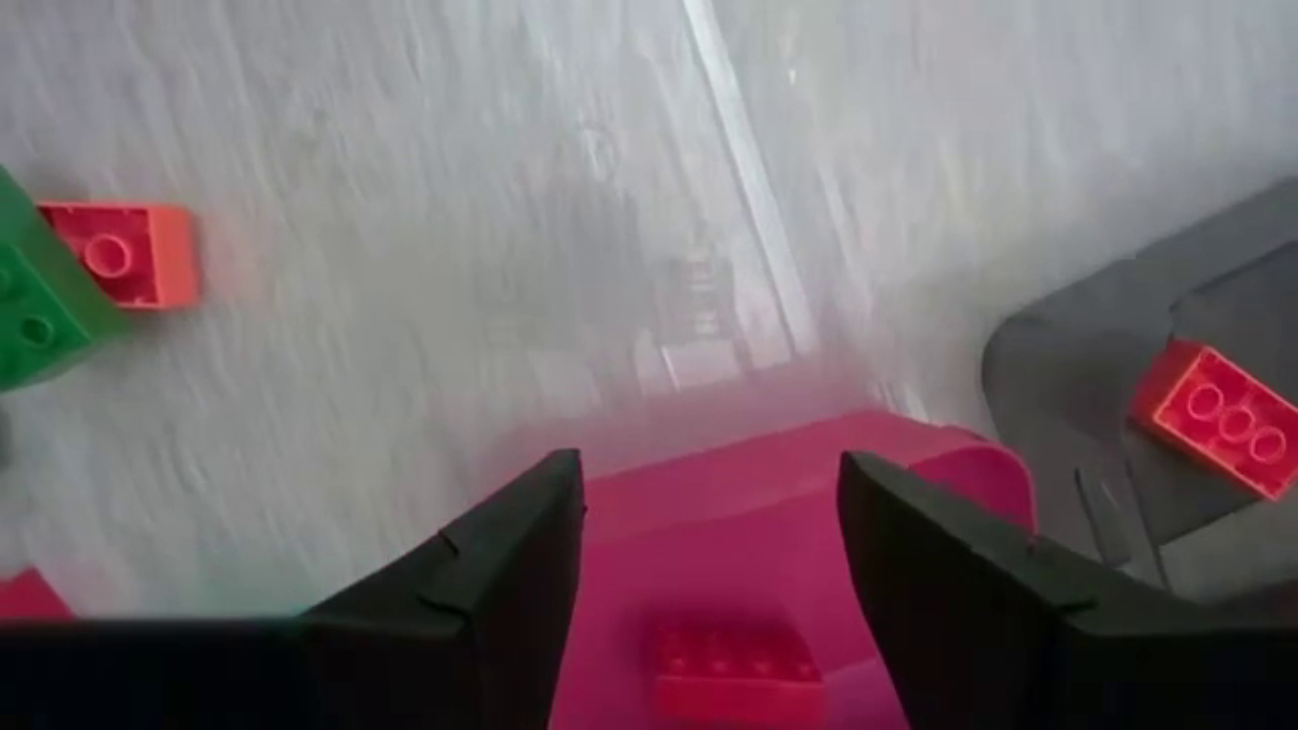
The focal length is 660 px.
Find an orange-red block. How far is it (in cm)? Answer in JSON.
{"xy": [1217, 414], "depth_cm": 24.1}
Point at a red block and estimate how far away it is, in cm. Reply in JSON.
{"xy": [741, 666], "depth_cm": 25.0}
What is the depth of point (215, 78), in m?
0.218
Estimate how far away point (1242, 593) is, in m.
0.284
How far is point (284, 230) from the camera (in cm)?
22.9
